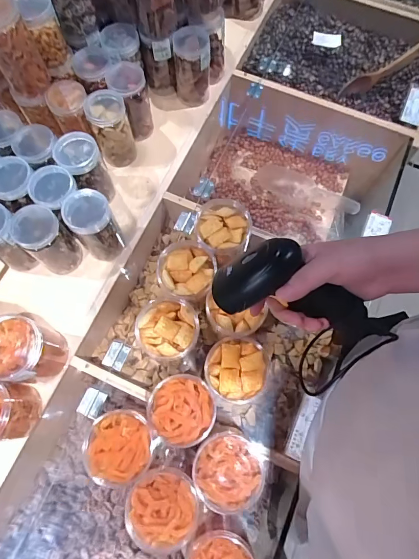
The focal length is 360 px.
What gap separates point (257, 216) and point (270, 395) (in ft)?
1.264

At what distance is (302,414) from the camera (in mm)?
544

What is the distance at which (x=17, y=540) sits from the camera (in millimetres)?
581

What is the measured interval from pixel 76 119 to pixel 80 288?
28.7 cm

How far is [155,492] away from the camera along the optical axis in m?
0.441

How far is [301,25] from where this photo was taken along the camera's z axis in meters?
0.873

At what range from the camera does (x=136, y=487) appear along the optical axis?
433 millimetres

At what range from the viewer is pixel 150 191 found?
0.666 metres

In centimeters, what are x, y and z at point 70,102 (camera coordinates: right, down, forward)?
(-22.3, -28.5, 58.0)

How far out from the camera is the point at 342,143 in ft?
8.579

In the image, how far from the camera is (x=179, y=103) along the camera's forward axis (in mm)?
741

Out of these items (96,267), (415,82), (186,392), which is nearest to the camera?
(186,392)

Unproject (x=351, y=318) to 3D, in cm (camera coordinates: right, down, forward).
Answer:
(14.3, 4.0, 36.7)

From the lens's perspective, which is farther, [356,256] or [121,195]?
[121,195]

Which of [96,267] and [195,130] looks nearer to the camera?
[96,267]

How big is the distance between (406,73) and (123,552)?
44.16 inches

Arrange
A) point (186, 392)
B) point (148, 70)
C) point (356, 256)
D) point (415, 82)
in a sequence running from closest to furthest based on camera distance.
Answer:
point (356, 256) → point (186, 392) → point (148, 70) → point (415, 82)

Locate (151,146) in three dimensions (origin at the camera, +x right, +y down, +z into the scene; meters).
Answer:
(-0.113, -0.261, 0.706)

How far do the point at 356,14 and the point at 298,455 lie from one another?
3.274 ft

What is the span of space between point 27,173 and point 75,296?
20.6 centimetres

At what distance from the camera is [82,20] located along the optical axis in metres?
0.606

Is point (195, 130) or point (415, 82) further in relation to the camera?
point (415, 82)

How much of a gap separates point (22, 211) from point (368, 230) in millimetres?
566
